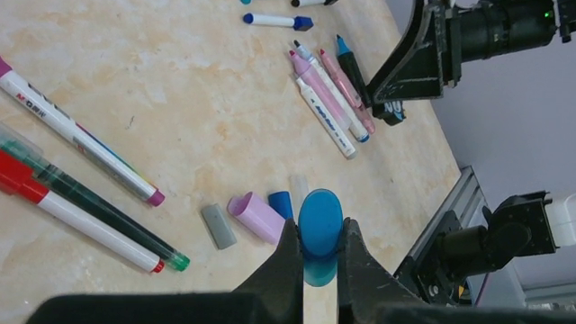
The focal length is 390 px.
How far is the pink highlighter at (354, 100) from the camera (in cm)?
47.0
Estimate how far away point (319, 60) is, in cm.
45.7
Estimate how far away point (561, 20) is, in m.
0.386
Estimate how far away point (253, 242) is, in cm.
29.4
